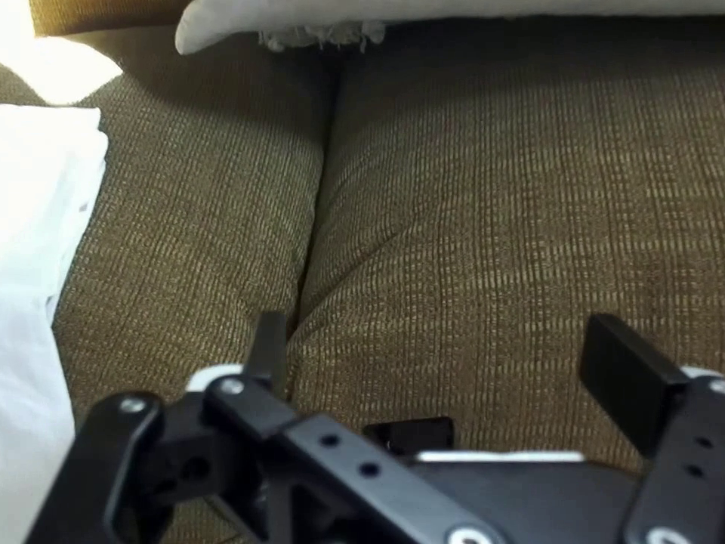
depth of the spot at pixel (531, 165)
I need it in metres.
0.359 m
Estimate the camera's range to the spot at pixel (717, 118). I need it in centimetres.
35.7 cm
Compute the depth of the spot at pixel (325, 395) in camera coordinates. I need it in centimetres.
32.2 cm
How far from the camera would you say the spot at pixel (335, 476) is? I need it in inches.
3.2 in
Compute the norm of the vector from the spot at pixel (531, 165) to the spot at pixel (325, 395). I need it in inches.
7.6 in
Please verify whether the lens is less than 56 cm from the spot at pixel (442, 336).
yes
